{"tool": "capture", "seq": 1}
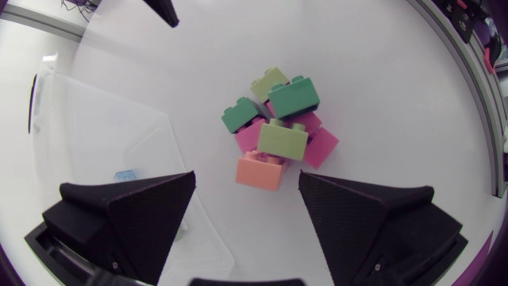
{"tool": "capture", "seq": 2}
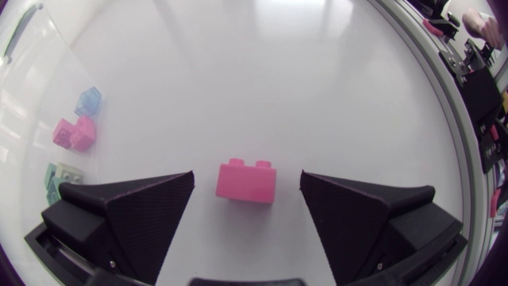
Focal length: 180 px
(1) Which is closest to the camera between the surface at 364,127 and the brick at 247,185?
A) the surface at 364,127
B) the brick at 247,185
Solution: B
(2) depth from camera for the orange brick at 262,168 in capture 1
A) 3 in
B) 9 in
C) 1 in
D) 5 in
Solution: D
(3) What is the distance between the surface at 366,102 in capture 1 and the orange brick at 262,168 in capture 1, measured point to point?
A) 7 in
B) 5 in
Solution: B
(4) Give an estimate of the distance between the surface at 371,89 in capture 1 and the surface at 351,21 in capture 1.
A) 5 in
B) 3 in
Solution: B
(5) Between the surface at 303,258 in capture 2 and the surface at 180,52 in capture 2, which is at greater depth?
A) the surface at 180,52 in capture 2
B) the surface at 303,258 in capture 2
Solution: A
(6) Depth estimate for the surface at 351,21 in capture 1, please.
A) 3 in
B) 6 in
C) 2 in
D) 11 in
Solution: B
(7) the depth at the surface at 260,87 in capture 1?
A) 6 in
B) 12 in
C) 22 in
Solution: A
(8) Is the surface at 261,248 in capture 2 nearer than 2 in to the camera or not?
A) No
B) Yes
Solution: A
